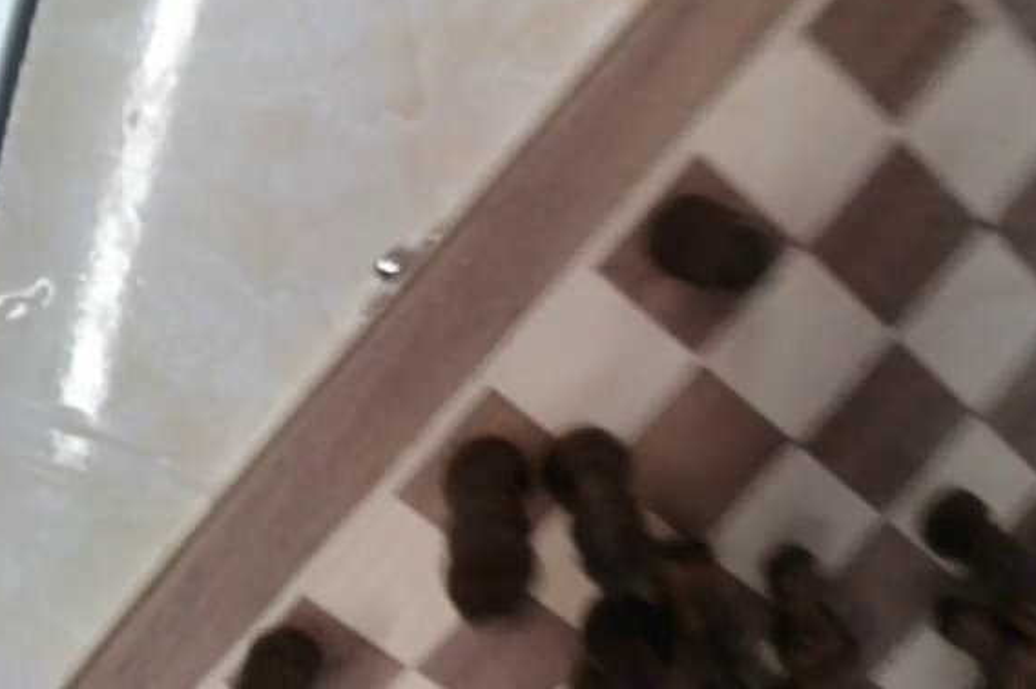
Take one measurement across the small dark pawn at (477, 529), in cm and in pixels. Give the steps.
Physical size: about 1.4 cm
Edges: (448, 530), (530, 528)
Size in pixels = sqrt((530 - 448)^2 + (530 - 528)^2) = 82 px
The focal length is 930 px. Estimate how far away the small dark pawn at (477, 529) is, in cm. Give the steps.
Distance from the camera = focal length * physical size / size in pixels = 930 * 1.4 / 82 = 15.9 cm
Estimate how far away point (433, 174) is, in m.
0.201
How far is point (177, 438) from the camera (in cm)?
20.8
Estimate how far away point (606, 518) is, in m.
0.162
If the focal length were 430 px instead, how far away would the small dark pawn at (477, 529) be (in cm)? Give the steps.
Distance from the camera = focal length * physical size / size in pixels = 430 * 1.4 / 82 = 7.3 cm
